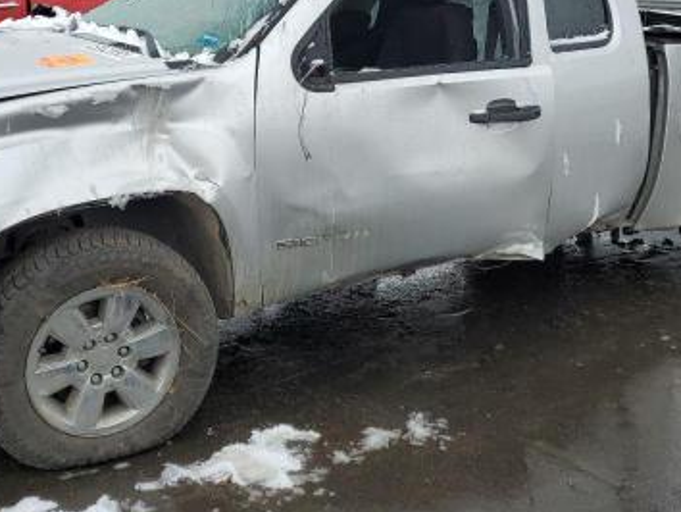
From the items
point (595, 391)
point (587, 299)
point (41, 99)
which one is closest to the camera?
point (41, 99)

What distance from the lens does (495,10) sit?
3964 mm

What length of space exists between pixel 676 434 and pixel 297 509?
1532mm

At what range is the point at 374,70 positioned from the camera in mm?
3591

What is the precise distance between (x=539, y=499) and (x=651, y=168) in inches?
79.1

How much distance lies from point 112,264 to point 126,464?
733mm

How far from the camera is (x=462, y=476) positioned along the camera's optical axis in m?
3.38

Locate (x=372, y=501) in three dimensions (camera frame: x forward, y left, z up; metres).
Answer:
(3.20, -0.10, -0.79)

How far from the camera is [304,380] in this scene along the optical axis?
4045mm

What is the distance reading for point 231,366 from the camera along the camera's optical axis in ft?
13.6

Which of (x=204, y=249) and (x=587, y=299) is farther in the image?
(x=587, y=299)

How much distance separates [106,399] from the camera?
10.7 ft

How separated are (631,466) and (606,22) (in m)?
1.96

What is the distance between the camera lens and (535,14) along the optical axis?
13.0 feet

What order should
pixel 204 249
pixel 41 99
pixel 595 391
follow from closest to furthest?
pixel 41 99
pixel 204 249
pixel 595 391

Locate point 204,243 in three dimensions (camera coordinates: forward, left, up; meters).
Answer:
(3.41, 0.49, 0.04)

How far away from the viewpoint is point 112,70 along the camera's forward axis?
124 inches

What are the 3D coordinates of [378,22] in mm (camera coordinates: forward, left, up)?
(4113, -163, 1014)

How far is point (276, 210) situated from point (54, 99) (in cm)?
88

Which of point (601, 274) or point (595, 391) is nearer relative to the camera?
point (595, 391)

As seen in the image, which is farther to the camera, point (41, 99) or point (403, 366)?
point (403, 366)

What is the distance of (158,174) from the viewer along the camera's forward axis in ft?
10.1

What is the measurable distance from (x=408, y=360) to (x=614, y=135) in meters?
1.34
